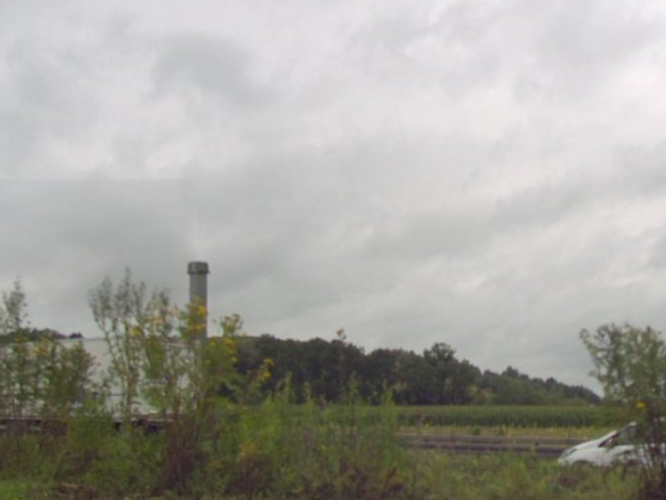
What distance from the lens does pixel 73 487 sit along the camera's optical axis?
6644 mm

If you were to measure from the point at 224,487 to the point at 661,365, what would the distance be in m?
2.95

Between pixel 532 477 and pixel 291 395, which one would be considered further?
pixel 291 395

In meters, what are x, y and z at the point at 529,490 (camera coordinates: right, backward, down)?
(1.04, -5.10, 1.23)

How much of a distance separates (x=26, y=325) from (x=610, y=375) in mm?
5392

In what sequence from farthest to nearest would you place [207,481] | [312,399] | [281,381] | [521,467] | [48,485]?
1. [48,485]
2. [281,381]
3. [207,481]
4. [312,399]
5. [521,467]

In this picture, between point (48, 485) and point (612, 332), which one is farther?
point (48, 485)

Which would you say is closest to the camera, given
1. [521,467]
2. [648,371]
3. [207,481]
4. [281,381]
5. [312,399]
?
[648,371]

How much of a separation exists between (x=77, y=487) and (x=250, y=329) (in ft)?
5.99

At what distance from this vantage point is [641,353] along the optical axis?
4.78 metres

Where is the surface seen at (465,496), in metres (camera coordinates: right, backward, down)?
(0.72, -5.33, 1.31)

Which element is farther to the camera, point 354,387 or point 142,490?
point 142,490

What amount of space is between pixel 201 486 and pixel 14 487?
120 centimetres

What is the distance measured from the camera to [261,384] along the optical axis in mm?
6581

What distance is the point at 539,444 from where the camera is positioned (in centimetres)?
522

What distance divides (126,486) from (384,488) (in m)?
2.34

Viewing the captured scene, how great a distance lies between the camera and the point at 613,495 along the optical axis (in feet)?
18.2

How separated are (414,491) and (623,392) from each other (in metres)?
1.23

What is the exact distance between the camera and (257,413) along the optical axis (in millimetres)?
6666

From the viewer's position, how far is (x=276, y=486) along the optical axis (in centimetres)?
631

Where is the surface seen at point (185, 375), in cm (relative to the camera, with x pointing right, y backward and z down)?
(-97, -679, 83)

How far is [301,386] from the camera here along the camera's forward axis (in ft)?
21.1

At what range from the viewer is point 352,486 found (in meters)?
6.04
